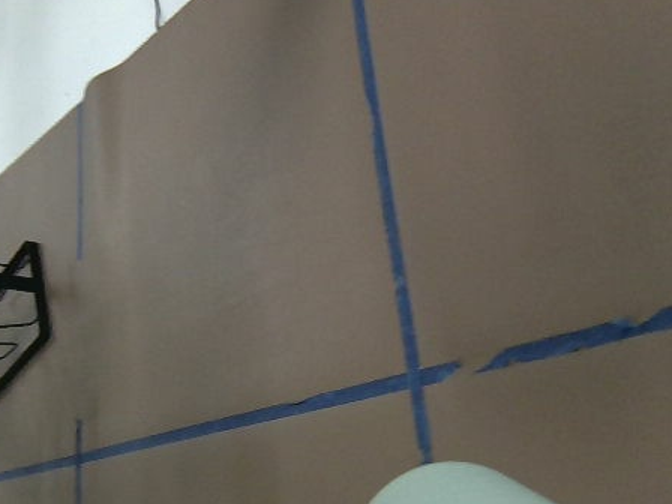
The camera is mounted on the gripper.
Query: The surface at column 240, row 497 and the surface at column 128, row 233: how much farther off is the second one? Roughly is fine.
Result: The surface at column 128, row 233 is 172 mm farther back.
Query: Which is further off, the surface at column 131, row 275 or the surface at column 471, row 473?
Result: The surface at column 131, row 275 is further away.
Query: Between the surface at column 642, row 126 and the surface at column 345, row 6, what's closest to the camera?
Result: The surface at column 642, row 126 is nearer the lens.
Query: What is the distance between the camera and the surface at column 320, row 290? Roughly is fine.
Result: Around 478 mm.
